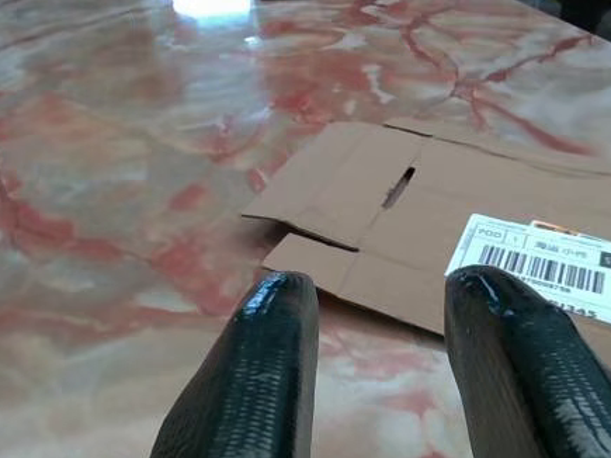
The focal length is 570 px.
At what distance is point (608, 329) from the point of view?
0.651 ft

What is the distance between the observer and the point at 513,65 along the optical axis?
42.9 centimetres

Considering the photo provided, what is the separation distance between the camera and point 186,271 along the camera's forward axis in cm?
26.4

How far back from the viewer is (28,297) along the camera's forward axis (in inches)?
10.34

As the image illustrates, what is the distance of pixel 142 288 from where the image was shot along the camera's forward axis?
0.258 m

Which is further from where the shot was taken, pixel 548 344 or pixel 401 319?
pixel 401 319

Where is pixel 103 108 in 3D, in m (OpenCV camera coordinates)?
(-0.150, -0.089, 0.435)

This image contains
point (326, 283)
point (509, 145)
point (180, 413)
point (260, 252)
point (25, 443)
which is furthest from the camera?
point (509, 145)

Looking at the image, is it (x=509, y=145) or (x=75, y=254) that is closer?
(x=75, y=254)

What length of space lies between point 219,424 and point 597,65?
1.473 ft

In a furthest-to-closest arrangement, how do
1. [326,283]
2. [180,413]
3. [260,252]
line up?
[260,252]
[326,283]
[180,413]

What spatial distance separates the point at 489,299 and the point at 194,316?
0.176 meters

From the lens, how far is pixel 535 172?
0.289 meters

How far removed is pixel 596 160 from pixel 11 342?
0.984ft

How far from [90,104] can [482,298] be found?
419 mm

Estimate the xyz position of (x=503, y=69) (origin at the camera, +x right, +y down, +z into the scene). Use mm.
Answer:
(149, -120, 425)

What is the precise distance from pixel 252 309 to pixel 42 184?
306 mm

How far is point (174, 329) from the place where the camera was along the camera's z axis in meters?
0.235

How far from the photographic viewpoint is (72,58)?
543 mm

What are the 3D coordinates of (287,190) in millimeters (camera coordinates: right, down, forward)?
(-9, -19, 291)

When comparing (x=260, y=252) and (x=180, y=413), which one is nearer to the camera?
(x=180, y=413)

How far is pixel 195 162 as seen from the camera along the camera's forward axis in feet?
1.140
